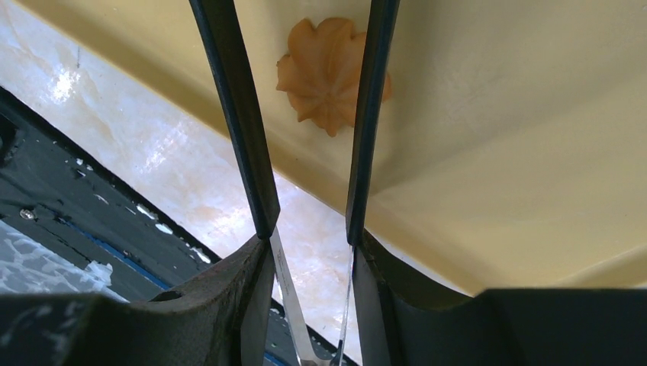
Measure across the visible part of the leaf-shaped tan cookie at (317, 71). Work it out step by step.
Actual size: about 3.6 cm
Edge pixels: (311, 121), (325, 19)
Size in the image = sqrt((325 - 311)^2 + (121 - 19)^2) = 103 px
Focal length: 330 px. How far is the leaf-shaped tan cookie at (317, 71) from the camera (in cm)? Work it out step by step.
Distance = focal length * actual size / size in the image = 330 * 3.6 / 103 = 11.5 cm
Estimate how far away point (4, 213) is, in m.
0.239
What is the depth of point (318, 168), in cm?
15.5
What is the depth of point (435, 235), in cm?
16.8
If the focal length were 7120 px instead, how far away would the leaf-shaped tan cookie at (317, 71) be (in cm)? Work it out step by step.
Distance = focal length * actual size / size in the image = 7120 * 3.6 / 103 = 248.9 cm
